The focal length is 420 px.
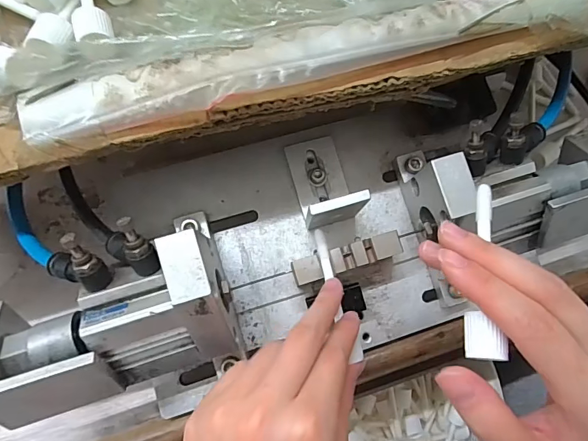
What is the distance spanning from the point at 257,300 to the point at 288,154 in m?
0.10

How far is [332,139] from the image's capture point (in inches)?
11.91

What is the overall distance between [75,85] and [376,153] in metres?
0.19

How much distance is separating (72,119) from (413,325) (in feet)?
0.76

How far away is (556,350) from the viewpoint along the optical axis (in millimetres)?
153

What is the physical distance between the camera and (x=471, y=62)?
0.742 ft

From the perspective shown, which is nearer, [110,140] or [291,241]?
[110,140]

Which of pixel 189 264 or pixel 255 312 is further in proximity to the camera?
pixel 255 312

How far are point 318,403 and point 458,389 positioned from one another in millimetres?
59

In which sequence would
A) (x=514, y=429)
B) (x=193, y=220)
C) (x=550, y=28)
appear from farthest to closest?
(x=193, y=220) > (x=550, y=28) > (x=514, y=429)

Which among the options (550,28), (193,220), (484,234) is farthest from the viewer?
(193,220)

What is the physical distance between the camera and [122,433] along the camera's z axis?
287 mm

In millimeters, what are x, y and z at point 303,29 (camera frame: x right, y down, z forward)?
(6, -99, 223)

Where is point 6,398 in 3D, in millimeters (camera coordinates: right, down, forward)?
(-143, 90, 229)

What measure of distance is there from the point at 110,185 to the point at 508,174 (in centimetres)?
26.5

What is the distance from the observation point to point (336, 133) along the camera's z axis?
0.31 metres

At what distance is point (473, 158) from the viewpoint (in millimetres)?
238

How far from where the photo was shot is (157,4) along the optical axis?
0.26 metres

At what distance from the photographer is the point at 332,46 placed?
0.22 m

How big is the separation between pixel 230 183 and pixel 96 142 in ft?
0.33

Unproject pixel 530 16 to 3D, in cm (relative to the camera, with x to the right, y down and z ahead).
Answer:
(12.9, -11.1, 22.0)

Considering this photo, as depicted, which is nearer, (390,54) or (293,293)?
(390,54)

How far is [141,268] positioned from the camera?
0.23 m
